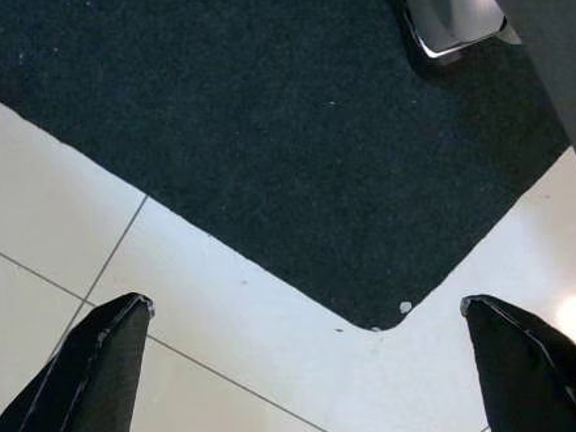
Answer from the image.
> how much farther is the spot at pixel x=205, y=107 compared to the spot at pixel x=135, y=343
Roughly 496 millimetres.
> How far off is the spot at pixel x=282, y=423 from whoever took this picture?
Estimated at 809 millimetres.
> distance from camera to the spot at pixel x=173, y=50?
About 569 millimetres from the camera.
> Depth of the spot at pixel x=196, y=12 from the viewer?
Roughly 550 millimetres from the viewpoint.
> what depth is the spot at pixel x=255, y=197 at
The spot at pixel x=255, y=197 sits about 639 millimetres away.
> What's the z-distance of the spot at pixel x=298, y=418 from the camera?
805 millimetres, roughly.
